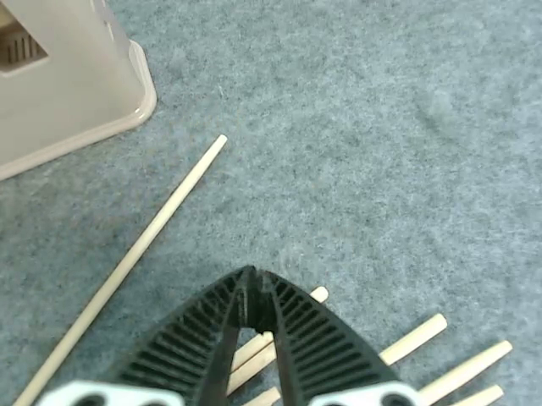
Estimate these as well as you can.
> Is the spot at pixel <318, 265> in excess of 25 cm from the lens? Format: JSON
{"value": false}
> What's the distance from my viewpoint to the spot at pixel <329, 185> in cm? No need to be exact. Format: JSON
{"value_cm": 19}
> How far apart, point to point, are the spot at pixel <458, 63> and the spot at pixel <329, 185> in cm? No need to be exact. Format: JSON
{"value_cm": 10}
> Check whether the distance from the camera to the spot at pixel <181, 359> is below 6 cm. Format: JSON
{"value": false}
> Let me check the distance from the spot at pixel <181, 359> to the spot at pixel <347, 334>. (Unit: cm) No need to be exact. Format: JSON
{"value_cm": 4}
> What depth would a depth sensor at the camera report for the spot at pixel <347, 334> in cm? No need to be exact. Format: JSON
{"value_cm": 9}
